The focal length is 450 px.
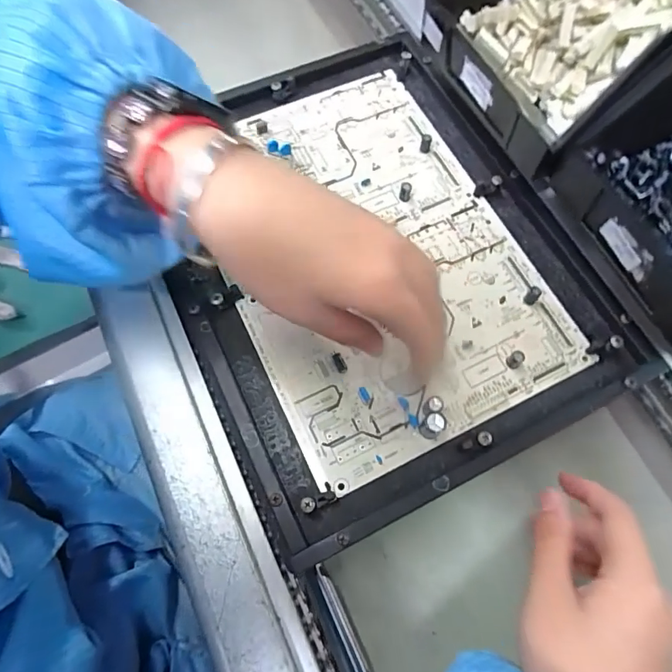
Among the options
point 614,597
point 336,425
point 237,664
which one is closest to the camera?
point 614,597

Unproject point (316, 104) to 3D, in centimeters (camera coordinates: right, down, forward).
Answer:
(-1.6, -18.8, 37.1)

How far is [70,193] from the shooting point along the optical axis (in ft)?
0.610

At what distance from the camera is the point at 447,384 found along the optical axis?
28.4 cm

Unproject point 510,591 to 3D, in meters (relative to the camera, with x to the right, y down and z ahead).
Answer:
(0.128, 0.188, 0.329)

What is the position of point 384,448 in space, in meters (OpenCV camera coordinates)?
(0.029, 0.068, 0.273)

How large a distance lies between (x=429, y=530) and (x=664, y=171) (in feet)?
1.012

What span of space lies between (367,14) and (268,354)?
15.16 inches

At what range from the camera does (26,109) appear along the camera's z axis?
171mm

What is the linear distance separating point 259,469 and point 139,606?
0.596 ft

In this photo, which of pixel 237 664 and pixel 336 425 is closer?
pixel 237 664

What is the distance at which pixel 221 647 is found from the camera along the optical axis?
0.228 metres

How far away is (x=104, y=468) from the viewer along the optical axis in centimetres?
40.2

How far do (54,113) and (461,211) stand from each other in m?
0.256

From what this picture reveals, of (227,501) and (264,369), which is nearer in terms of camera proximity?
(227,501)

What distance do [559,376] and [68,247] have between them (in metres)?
0.287

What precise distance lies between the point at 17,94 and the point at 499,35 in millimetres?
319

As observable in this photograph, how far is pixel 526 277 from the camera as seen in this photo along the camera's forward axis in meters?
0.318

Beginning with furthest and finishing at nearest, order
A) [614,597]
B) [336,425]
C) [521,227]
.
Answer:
1. [521,227]
2. [336,425]
3. [614,597]

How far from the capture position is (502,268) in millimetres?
319

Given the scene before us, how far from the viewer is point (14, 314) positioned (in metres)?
0.470

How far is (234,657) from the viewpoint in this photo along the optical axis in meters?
0.227

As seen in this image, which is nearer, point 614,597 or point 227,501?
point 614,597
